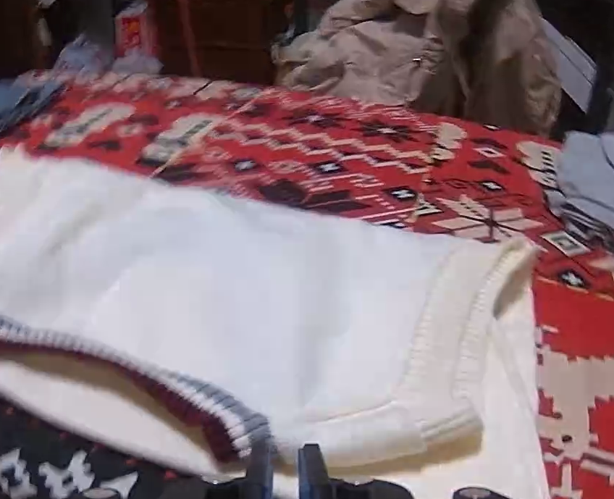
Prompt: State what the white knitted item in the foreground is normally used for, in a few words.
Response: Wearing as clothing

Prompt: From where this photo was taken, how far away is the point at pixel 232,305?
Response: approx. 29.4 centimeters

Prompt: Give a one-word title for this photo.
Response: Laundry

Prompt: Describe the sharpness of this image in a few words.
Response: Somewhat blurry and soft

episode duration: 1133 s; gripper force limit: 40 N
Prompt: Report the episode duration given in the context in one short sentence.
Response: The episode duration is 1133 s.

